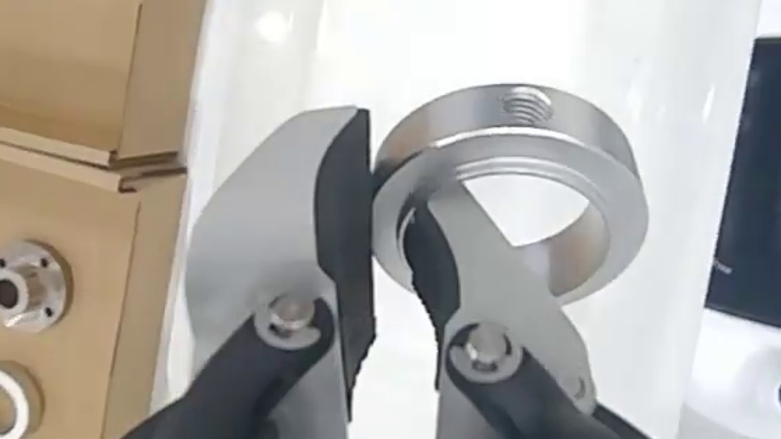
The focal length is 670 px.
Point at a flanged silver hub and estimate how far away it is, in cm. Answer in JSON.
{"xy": [30, 287], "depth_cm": 38.5}
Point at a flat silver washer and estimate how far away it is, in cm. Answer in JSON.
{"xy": [2, 403], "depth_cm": 41.6}
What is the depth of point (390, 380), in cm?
36.9
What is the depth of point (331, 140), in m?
0.112
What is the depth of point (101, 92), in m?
0.389
